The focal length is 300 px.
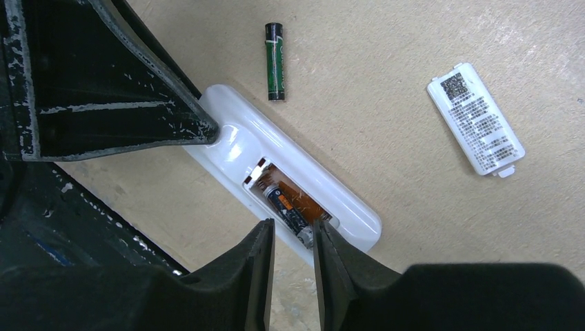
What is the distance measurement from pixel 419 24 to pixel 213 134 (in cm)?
12.5

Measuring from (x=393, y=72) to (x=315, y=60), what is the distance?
1.75 inches

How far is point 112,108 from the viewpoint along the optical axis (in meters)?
0.12

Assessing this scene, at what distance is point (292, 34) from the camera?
0.17m

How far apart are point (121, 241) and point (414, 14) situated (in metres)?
0.25

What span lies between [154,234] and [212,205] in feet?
0.18

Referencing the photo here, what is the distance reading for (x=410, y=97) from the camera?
164mm

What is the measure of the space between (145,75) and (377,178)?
0.13 meters

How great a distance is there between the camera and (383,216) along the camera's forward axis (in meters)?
0.18

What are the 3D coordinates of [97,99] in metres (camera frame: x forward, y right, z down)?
(0.122, -0.082, -0.029)

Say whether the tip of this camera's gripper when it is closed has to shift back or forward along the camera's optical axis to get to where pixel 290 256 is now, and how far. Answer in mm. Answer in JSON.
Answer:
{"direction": "forward", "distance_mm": 48}

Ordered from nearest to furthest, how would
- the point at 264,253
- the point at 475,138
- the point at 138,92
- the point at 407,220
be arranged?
the point at 264,253
the point at 138,92
the point at 475,138
the point at 407,220

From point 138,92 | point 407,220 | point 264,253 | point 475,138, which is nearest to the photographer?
point 264,253

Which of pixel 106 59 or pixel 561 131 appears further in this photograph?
pixel 561 131

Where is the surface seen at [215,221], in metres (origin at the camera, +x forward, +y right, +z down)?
(0.206, -0.057, 0.036)

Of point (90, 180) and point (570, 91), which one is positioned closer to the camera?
point (570, 91)

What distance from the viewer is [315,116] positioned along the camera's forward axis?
17.8cm

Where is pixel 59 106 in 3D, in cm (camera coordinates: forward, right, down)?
(11.2, -9.0, -2.4)

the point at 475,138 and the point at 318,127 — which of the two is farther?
the point at 318,127

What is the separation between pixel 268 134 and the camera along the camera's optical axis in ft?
0.55

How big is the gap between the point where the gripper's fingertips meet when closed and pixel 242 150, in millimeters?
52

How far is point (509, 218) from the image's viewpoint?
0.529 ft

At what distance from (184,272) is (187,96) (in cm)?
13.7

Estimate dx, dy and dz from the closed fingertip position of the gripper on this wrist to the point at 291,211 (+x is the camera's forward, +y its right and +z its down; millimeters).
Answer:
(19, -2, -3)

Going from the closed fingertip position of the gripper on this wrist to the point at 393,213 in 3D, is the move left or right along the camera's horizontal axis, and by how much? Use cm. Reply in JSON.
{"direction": "right", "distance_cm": 5.8}

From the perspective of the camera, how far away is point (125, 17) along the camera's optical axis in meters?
0.14

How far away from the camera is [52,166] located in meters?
0.23
